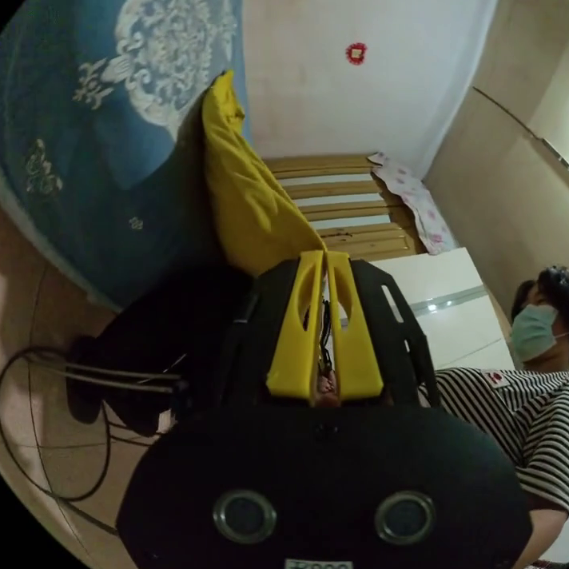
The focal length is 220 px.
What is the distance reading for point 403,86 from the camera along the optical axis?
2481 millimetres

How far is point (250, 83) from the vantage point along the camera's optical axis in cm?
261.5

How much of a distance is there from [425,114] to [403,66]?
3.791ft

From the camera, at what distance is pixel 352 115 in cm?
314.6

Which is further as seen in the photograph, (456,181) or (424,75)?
(456,181)

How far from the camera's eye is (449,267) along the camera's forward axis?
2.768m

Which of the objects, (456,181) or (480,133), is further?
(456,181)

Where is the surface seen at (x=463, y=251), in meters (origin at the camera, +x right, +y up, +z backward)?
(2.821, 0.480, -2.808)

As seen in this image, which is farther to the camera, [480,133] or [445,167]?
[445,167]

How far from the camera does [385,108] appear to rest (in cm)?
293.3

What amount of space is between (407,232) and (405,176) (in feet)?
4.581

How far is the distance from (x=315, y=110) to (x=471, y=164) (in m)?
3.101

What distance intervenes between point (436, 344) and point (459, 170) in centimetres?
347.3

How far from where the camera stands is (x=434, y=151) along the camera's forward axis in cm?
365.4

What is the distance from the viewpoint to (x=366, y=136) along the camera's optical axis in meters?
3.523

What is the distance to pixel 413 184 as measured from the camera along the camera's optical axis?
3.545 m

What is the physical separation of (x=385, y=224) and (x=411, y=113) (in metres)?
2.305

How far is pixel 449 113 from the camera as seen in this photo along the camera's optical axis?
275.0 cm

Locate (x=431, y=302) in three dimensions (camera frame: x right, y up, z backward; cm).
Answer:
(196.0, -28.5, -261.7)

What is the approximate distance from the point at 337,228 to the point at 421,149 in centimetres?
289.0

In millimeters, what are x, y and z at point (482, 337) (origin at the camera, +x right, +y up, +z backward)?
(2666, -827, -2278)
